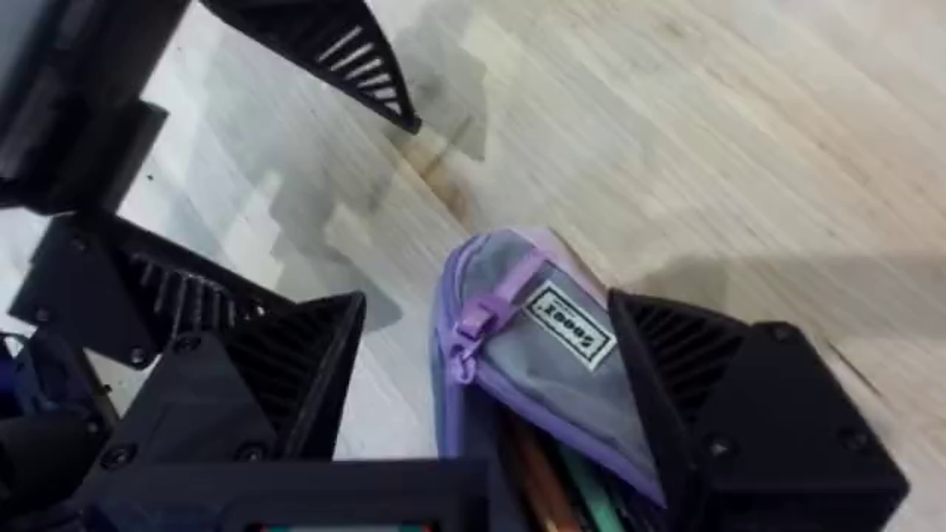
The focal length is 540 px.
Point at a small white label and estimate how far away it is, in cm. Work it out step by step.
Pixel: (553, 309)
Edge pixels: (532, 293), (605, 355)
Apparent size = √((605 − 532)² + (355 − 293)²) = 96 px
Physical size ≈ 3.9 cm
Distance from the camera = focal length × physical size / apparent size = 540 × 3.9 / 96 = 21.9 cm
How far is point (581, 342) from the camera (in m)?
0.218
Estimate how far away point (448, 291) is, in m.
0.220
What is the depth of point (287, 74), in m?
0.354
